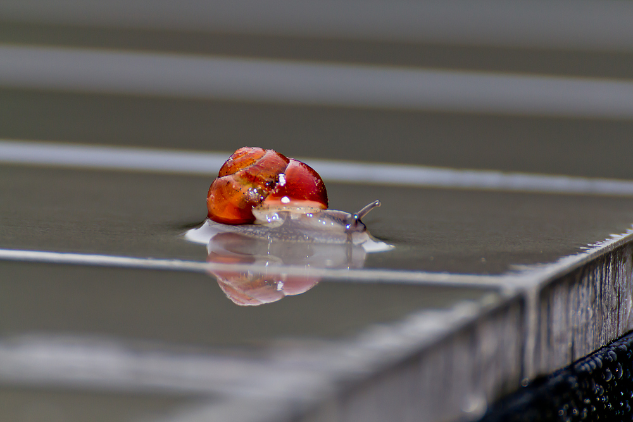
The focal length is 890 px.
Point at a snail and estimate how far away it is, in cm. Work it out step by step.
Position in the image: (277, 228)
Edges: (209, 213), (389, 249)
Size in pixels = √((389 - 209)² + (249 - 213)²) = 184 px
Real size ≈ 2.4 cm
Distance = focal length · real size / size in pixels = 890 · 2.4 / 184 = 11.6 cm
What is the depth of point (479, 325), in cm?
8.2
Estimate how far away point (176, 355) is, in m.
0.077
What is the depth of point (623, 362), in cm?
10.1
